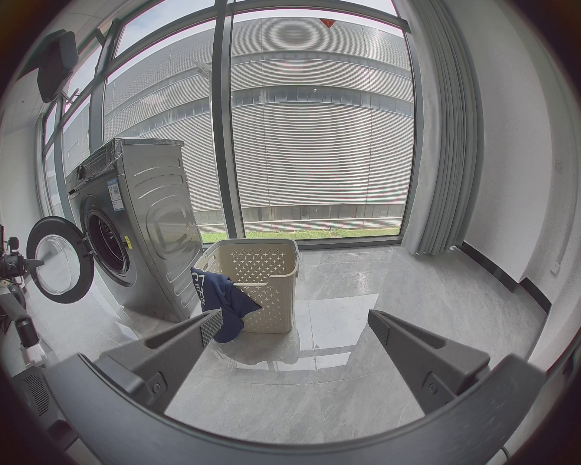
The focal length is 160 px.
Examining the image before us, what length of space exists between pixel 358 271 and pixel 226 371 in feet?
2.980

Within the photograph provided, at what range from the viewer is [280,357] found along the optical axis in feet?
1.681

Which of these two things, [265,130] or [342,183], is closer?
[265,130]

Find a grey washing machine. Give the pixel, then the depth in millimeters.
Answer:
[164, 212], 541 millimeters

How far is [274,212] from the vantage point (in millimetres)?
1208

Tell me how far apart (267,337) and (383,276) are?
779 mm

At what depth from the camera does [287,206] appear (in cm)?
118.8

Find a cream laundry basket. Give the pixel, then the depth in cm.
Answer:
[284, 253], 69.8 cm

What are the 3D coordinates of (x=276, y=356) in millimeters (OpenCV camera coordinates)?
(-58, 489, 517)

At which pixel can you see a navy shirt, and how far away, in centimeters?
(220, 296), 45.9 centimeters

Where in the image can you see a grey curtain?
[441,150]

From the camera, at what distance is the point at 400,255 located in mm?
1092

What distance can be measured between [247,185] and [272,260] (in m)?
0.659

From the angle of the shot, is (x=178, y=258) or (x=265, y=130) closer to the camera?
(x=178, y=258)

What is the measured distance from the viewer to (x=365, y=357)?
47.7cm

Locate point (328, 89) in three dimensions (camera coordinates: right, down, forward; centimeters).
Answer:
(25.4, -97.5, 82.7)

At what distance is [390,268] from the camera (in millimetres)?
965

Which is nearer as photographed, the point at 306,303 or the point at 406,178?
the point at 306,303

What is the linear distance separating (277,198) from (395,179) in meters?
0.974

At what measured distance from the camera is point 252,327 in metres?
0.590

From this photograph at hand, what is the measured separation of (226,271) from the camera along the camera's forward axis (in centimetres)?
72.4
